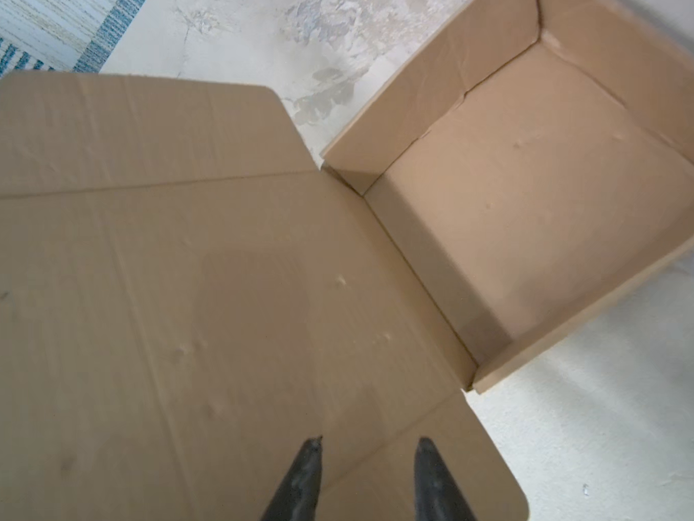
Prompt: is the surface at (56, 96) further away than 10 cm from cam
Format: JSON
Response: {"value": true}

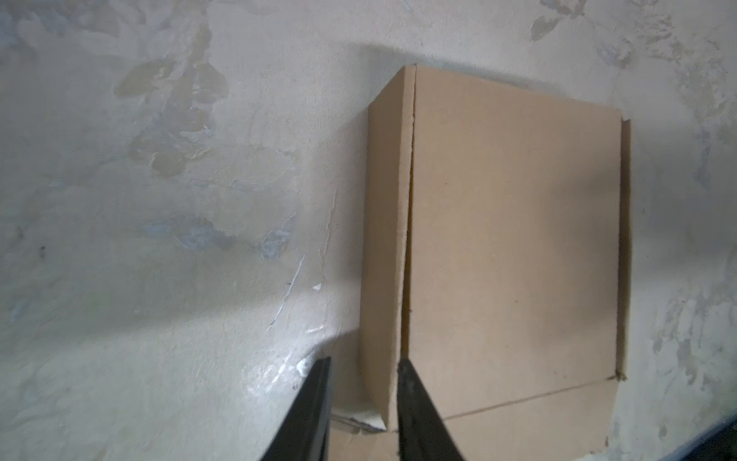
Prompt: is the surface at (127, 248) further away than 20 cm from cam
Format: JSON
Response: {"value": false}

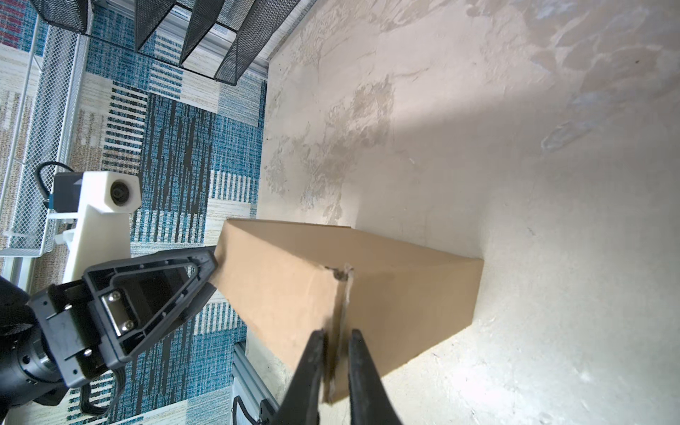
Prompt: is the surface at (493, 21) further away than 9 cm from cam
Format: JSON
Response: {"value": true}

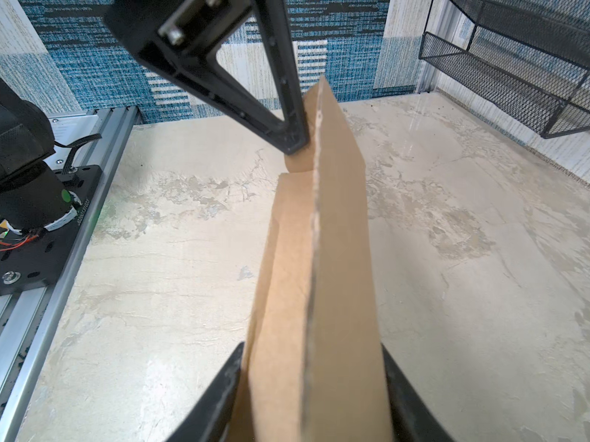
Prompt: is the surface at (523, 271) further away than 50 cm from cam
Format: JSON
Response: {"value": false}

